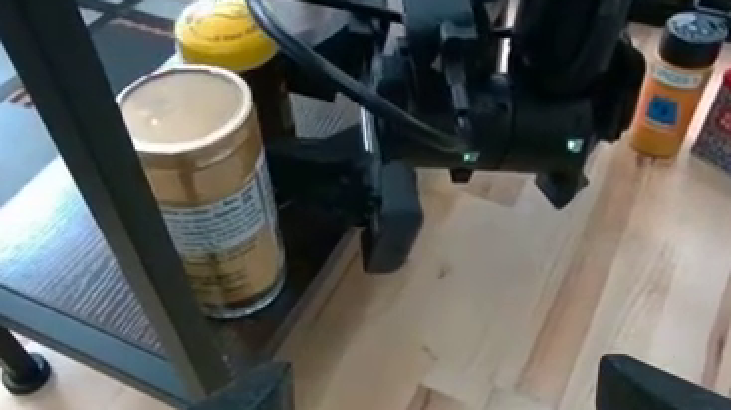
in the photo, which way should the gripper shift sideways to get out of the way of the tan-lidded jar at (186, 106)?
a: right
b: left
a
Name the horizontal direction in the image that the yellow-lidded jar at (222, 38) should be moved to align with the gripper.
a: right
b: left
a
The tan-lidded jar at (186, 106) won't move. To reach it, does the yellow-lidded jar at (222, 38) go up or down in the image?
a: down
b: up
a
